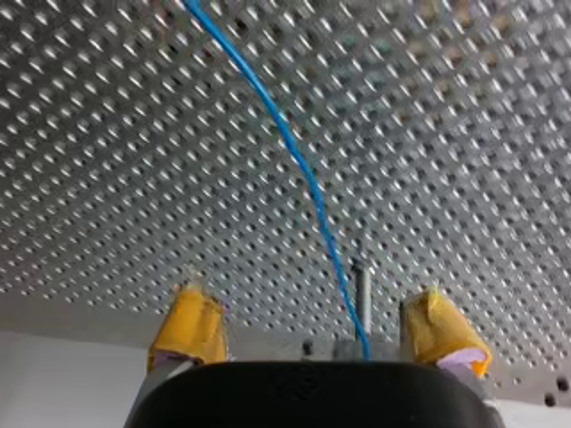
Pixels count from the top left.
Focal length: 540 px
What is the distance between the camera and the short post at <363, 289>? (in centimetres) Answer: It's roughly 40.7cm from the lens.
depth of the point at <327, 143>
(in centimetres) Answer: Roughly 34.6cm from the viewpoint.
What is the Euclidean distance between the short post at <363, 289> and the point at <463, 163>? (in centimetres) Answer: Approximately 12.3cm.
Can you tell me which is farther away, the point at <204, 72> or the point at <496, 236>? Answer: The point at <496, 236> lies farther out.
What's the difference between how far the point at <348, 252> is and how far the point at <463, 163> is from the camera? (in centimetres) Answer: By about 6.7cm.
